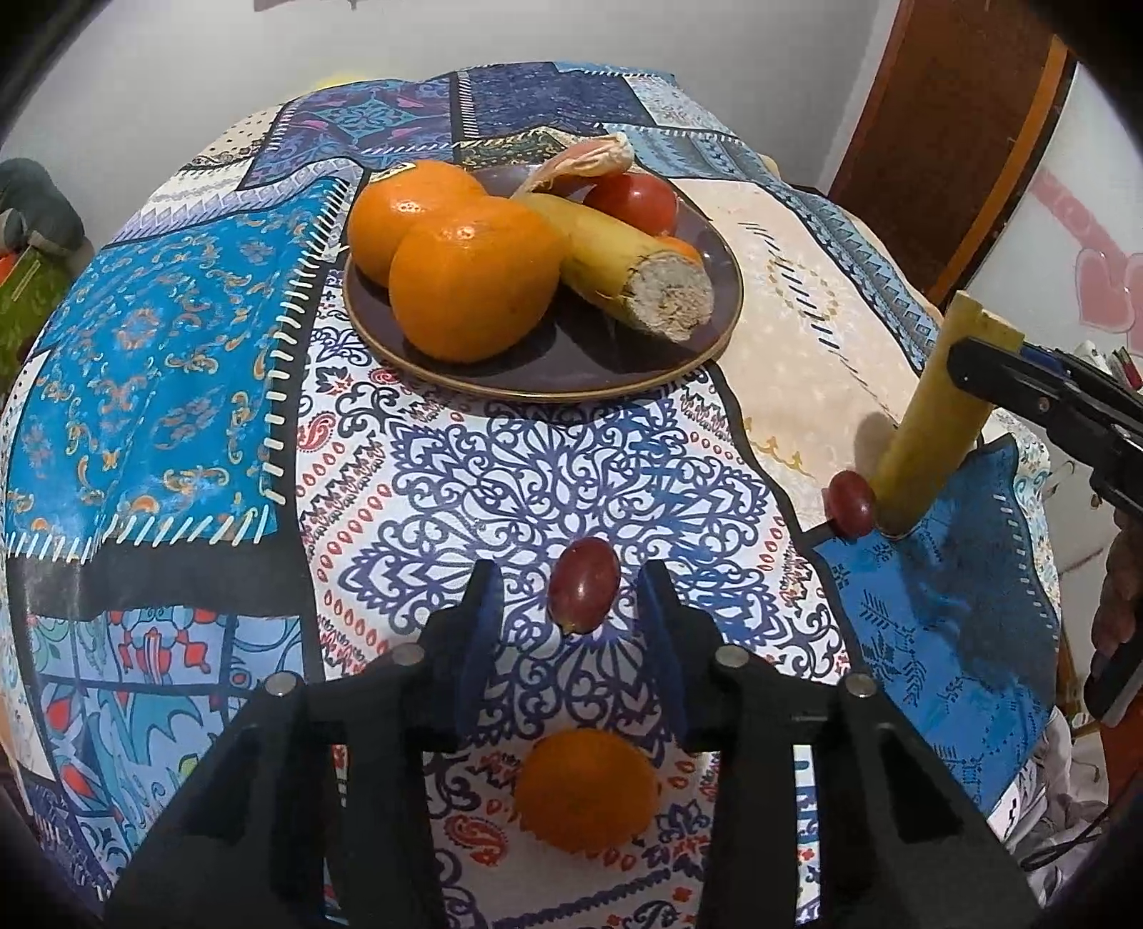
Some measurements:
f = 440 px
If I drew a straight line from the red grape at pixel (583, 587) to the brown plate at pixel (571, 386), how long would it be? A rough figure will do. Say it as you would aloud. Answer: Seventy-two millimetres
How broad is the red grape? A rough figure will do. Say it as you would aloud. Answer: Twenty millimetres
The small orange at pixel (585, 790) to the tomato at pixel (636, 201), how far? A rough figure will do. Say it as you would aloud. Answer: Two hundred nineteen millimetres
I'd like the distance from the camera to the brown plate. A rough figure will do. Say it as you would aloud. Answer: One hundred fifty-five millimetres
